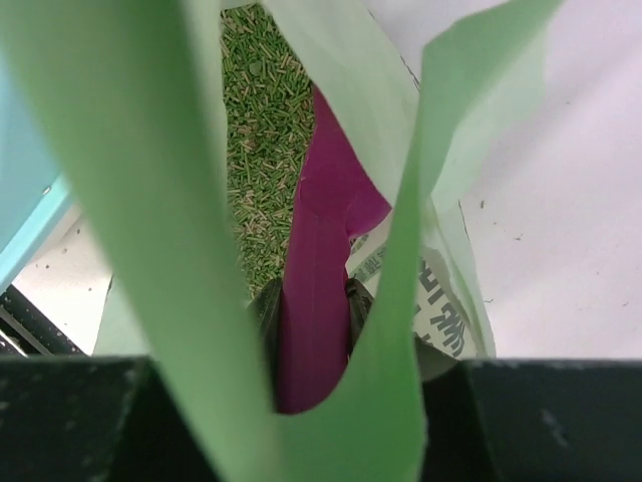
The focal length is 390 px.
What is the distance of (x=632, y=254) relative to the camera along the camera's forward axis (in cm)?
31.2

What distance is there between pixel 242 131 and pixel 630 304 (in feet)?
1.14

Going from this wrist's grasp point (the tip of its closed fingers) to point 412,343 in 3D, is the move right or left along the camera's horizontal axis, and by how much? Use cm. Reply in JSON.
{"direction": "right", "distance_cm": 2.2}

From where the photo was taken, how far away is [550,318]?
327 mm

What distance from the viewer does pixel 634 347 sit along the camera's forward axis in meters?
0.33

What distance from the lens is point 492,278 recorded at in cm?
32.4

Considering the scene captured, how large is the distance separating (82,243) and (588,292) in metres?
0.44

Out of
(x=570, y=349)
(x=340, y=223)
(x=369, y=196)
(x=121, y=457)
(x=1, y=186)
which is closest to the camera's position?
(x=121, y=457)

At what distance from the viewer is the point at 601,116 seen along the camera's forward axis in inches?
11.56

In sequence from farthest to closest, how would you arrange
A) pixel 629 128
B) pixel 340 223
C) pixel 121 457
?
pixel 629 128 → pixel 340 223 → pixel 121 457

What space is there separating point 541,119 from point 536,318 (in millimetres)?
162

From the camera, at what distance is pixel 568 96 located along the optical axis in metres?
0.29

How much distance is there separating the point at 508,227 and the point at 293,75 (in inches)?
8.24

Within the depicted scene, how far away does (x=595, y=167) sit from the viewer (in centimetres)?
30.1

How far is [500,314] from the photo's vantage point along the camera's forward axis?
329 mm

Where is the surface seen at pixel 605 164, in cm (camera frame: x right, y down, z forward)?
(22.0, -6.0, 30.0)

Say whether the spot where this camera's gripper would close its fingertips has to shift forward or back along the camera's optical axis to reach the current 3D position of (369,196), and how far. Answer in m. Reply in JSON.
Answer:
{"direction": "forward", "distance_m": 0.019}

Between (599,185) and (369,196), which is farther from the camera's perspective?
(599,185)

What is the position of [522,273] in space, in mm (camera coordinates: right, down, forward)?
(166, 26, 322)

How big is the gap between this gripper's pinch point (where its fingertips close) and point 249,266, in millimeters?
193

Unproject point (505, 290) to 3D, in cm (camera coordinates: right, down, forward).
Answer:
(15.4, 4.0, 32.5)

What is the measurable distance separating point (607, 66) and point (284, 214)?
0.27 metres

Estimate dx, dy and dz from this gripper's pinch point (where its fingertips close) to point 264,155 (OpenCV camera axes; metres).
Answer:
(-0.044, -0.088, 0.169)

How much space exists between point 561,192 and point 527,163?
0.04 metres

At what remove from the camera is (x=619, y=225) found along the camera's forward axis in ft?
1.01

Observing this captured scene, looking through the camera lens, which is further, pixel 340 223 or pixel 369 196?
pixel 369 196

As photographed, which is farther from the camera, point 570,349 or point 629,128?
point 570,349
